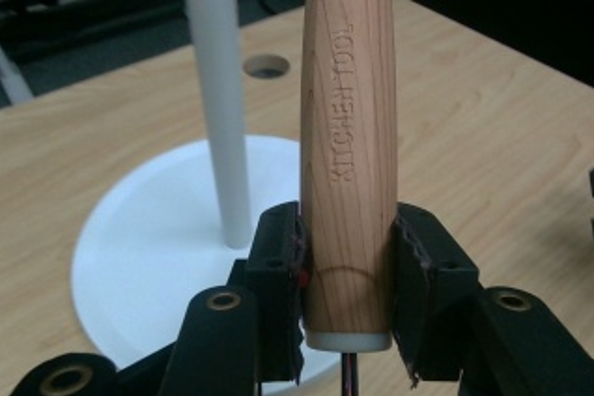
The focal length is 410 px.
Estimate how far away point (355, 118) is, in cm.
9.3
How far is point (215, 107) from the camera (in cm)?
19.1
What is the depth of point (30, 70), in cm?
140.3
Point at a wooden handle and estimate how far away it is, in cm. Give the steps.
Pixel: (348, 114)
Opposite edges: (301, 176), (395, 176)
Size in pixels = 395 - 301 = 94 px
Real size ~ 2.2 cm
Distance from the camera = focal length * real size / size in pixels = 410 * 2.2 / 94 = 9.6 cm
